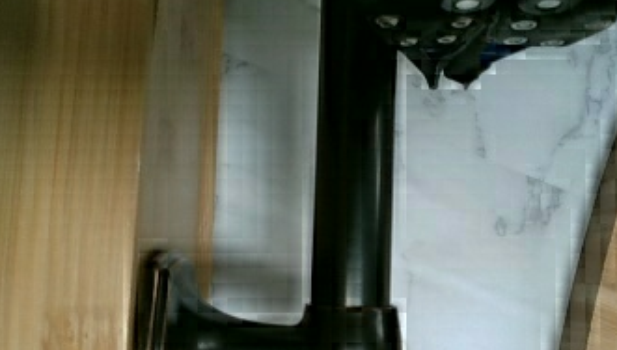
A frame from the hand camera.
In this image, is the spot at pixel column 589, row 319 over 9 centimeters away from the camera?
Yes.
In this image, is the spot at pixel column 56, row 75 over 15 centimeters away from the camera?
No.
In this image, is the spot at pixel column 28, row 131 over 7.7 centimeters away from the camera?
Yes.
In this image, is the spot at pixel column 8, row 127 over 20 centimeters away from the camera?
No.
